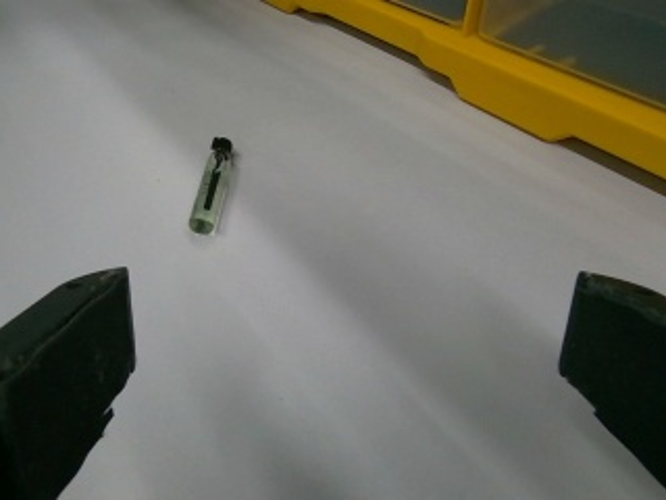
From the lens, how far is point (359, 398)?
0.137m

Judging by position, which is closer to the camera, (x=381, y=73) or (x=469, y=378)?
(x=469, y=378)

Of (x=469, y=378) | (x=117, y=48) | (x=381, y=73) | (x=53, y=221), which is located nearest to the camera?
(x=469, y=378)

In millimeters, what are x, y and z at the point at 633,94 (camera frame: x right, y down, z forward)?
(117, -61, 184)

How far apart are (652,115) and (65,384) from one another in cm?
20.9

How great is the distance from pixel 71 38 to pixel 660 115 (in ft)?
1.121

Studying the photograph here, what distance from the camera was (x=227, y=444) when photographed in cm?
13.0

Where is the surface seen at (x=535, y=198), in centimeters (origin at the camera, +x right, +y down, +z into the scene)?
(8.0, -2.0, 18.5)

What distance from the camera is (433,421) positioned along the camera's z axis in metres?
0.132

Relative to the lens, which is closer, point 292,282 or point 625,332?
point 625,332

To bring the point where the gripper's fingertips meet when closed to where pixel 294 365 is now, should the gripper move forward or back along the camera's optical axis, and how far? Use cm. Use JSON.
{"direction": "forward", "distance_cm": 3.2}

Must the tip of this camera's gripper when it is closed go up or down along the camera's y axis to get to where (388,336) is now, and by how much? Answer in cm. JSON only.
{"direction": "down", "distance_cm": 2.2}

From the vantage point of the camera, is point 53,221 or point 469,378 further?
point 53,221

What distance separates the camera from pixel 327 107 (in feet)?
0.756

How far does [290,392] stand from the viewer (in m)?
0.139

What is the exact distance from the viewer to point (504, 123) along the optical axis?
0.705ft

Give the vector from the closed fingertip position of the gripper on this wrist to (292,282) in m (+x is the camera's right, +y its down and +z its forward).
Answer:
(-0.016, 0.005, 0.052)

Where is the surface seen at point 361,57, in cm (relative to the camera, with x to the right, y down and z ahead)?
(1.6, -11.0, 25.9)

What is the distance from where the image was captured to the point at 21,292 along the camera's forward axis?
167 mm

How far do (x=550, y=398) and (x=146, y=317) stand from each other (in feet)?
0.435

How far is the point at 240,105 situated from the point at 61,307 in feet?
0.624

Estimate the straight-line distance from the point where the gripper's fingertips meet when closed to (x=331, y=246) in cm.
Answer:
6.2

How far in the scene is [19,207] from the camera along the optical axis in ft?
0.644

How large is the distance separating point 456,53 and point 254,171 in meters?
0.111

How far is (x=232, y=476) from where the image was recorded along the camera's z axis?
0.124 meters

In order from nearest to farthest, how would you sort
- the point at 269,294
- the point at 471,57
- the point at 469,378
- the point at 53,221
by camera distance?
the point at 469,378 → the point at 269,294 → the point at 53,221 → the point at 471,57

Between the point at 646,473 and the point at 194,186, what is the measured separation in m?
0.184
